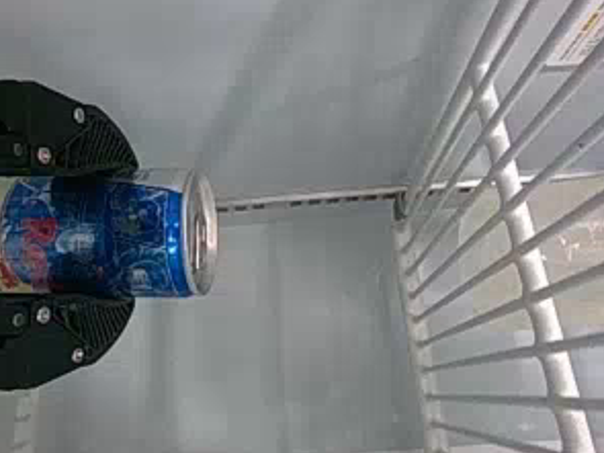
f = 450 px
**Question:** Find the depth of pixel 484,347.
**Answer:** 34.0 centimetres.

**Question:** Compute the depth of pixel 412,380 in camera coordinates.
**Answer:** 33.0 centimetres.

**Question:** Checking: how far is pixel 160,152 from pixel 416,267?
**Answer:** 18.3 centimetres.

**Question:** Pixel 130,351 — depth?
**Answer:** 33.6 centimetres.

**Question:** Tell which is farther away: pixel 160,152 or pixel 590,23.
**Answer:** Pixel 160,152.

